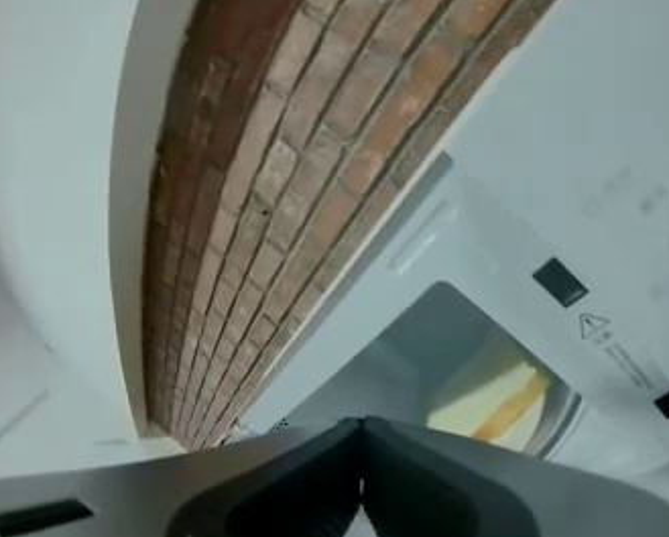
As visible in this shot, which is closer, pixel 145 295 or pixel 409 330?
pixel 409 330

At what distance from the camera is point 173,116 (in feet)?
1.736

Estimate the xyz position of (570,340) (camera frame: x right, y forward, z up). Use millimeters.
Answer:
(102, 110, -32)

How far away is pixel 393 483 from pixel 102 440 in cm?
238.2

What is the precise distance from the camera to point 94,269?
2.164ft

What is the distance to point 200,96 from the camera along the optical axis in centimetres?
48.3

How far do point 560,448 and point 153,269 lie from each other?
3.100 ft

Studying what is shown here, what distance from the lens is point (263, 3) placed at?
0.362m

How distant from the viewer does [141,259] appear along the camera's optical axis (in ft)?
2.398

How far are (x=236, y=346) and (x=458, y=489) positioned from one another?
2.673 ft

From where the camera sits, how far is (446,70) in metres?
0.315

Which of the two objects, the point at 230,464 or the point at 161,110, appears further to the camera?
the point at 161,110

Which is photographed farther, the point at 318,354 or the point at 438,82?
the point at 438,82

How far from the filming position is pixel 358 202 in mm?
449

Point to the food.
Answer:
[507,397]

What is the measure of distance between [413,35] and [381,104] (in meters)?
0.095

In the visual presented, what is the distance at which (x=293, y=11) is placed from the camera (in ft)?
1.159

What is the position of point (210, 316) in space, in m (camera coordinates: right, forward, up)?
(-0.328, 0.788, -0.124)
